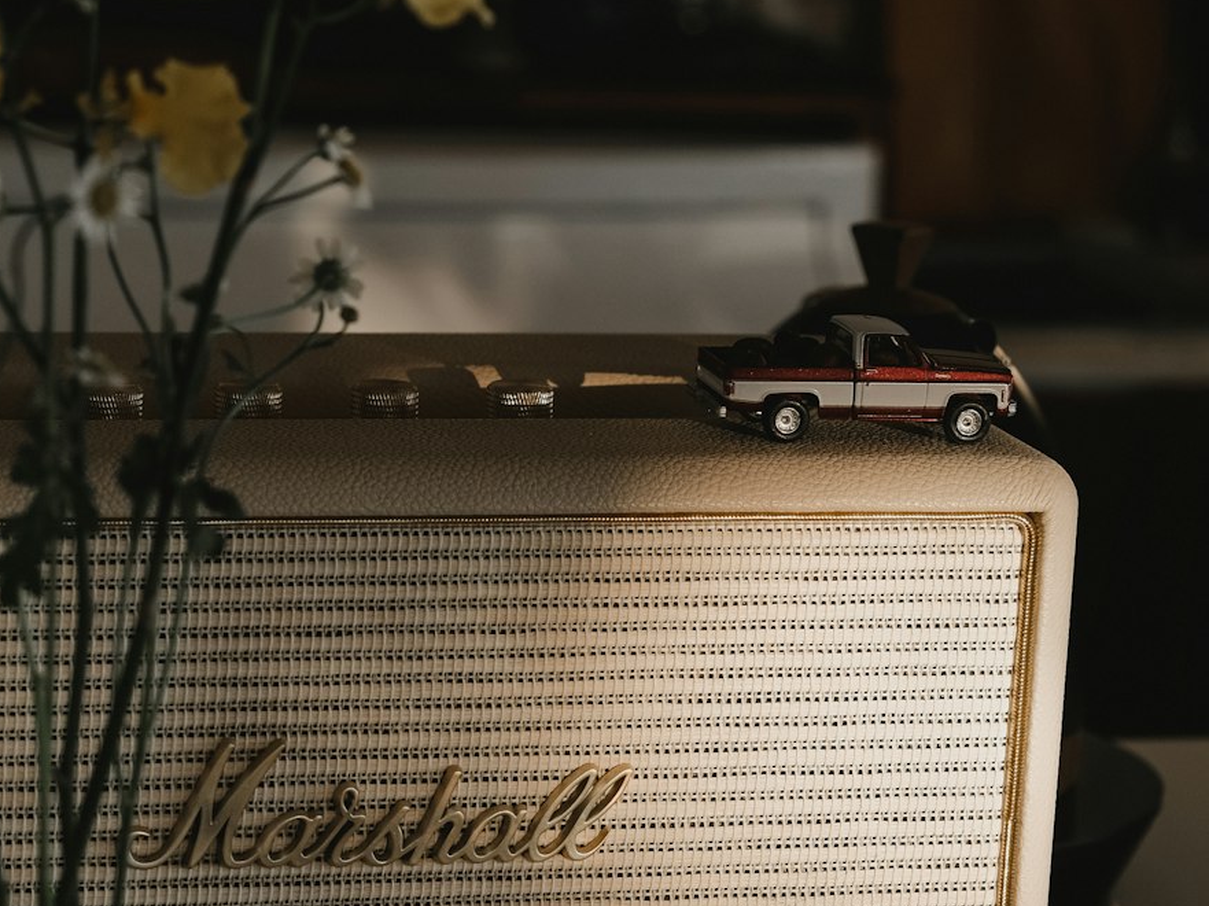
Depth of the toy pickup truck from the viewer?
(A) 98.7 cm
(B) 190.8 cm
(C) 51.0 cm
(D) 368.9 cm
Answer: A
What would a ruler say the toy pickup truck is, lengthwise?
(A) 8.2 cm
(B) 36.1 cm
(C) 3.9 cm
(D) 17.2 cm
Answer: A
